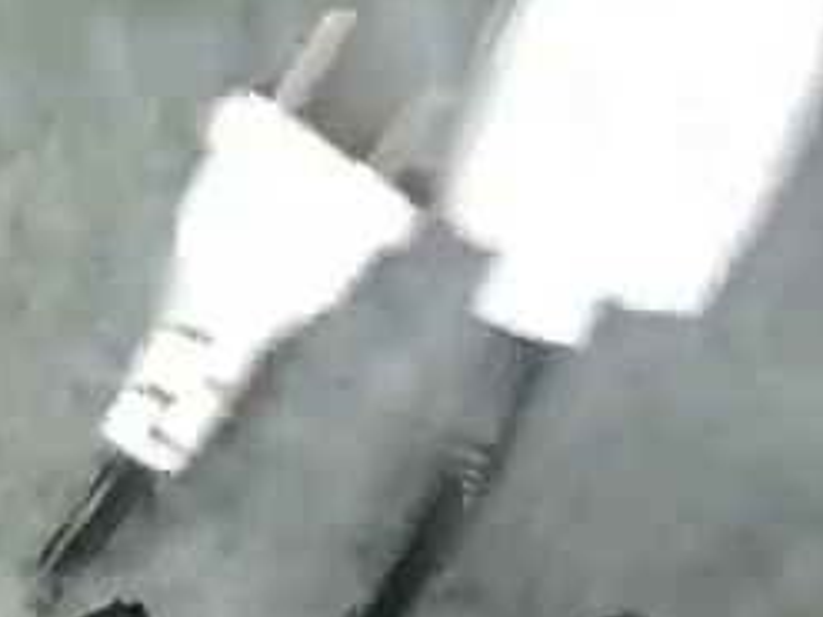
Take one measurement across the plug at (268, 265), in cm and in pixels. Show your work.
Actual size ~ 2.1 cm
Edge pixels: (187, 184), (319, 316)
Size in the image = sqrt((319 - 187)**2 + (316 - 184)**2) = 187 px
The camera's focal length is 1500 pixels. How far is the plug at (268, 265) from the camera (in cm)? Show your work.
Distance = focal length * actual size / size in the image = 1500 * 2.1 / 187 = 16.8 cm
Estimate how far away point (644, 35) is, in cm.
15.2
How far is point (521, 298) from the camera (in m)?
0.17
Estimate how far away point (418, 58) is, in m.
0.17
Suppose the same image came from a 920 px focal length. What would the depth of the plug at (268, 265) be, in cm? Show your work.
Distance = focal length * actual size / size in the image = 920 * 2.1 / 187 = 10.3 cm
